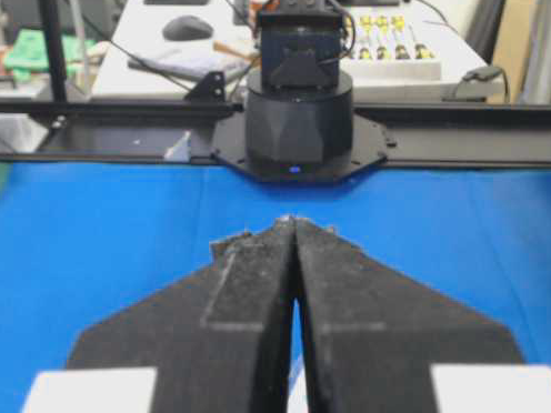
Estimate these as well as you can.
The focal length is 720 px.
What is the range offset of the surface at (446, 209) behind the surface at (30, 368)? Relative to the camera, the surface at (446, 209) is deeper than the surface at (30, 368) by 0.645 m.
Please verify whether the lens is less than 0.2 m from the surface at (124, 379). Return a boolean. true
Could you estimate how far the surface at (31, 138) is from the camera? The camera sees the surface at (31, 138) at a depth of 0.920 m.
What's the depth to the surface at (476, 9)? The distance between the lens and the surface at (476, 9) is 2.860 m.
How far is the surface at (458, 79) from where the picture was taken? The surface at (458, 79) is at a depth of 1.107 m.
Range to the surface at (528, 361)? The camera is separated from the surface at (528, 361) by 0.080 m.
